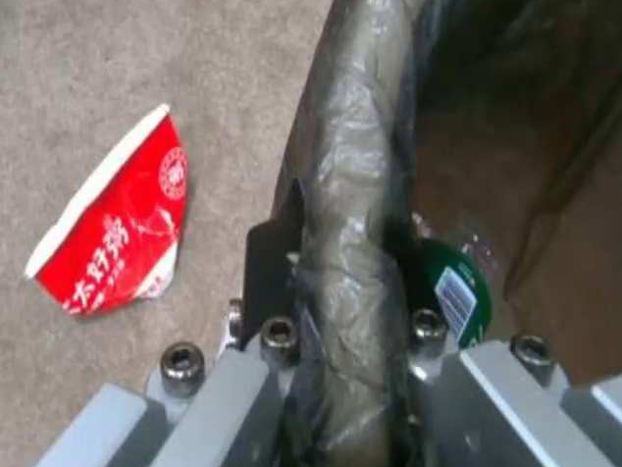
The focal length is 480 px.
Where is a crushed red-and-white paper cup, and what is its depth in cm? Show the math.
Position in the image: (107, 255)
Edge pixels: (85, 183), (176, 254)
Span in the image = √((176 − 85)² + (254 − 183)²) = 115 px
Actual span ≈ 9.9 cm
Depth = focal length × actual span / span in the image = 480 × 9.9 / 115 = 41.3 cm
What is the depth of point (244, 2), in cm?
66.0
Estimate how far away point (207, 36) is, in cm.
62.4
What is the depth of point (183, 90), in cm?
58.0
